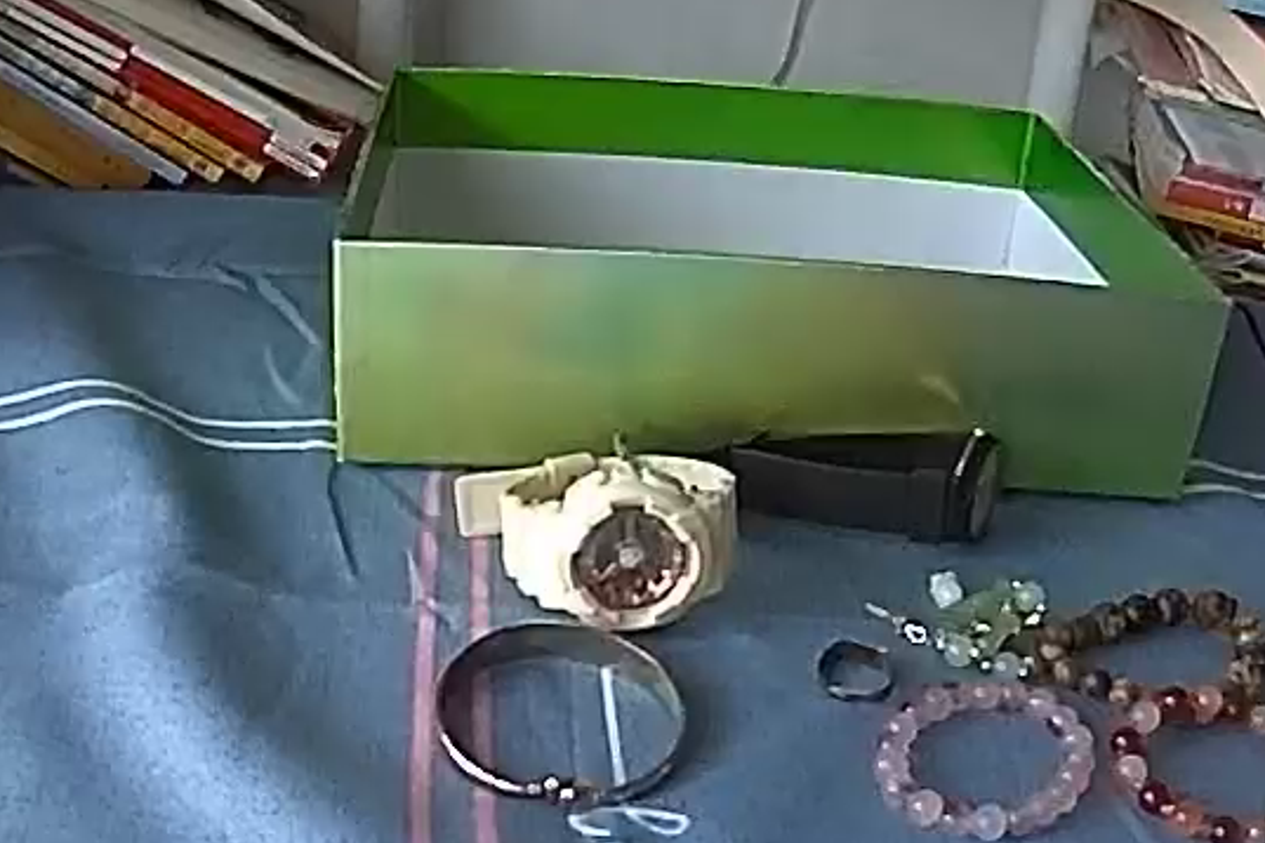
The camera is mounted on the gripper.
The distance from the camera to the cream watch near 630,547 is 36 cm.
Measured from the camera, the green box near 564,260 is 39 cm away.
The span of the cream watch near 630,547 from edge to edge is 6 cm.
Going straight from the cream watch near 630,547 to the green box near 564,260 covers 9 cm.
